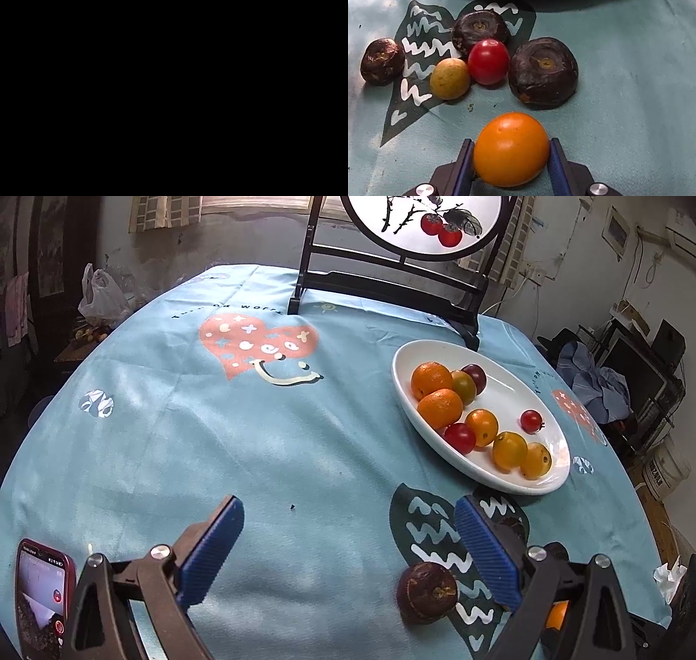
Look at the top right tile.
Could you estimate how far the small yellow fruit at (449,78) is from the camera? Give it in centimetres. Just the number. 14.6
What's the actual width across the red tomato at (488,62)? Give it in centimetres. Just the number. 2.7
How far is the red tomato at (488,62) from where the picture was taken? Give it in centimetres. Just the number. 14.5
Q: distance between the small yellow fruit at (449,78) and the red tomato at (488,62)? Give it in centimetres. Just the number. 2.7
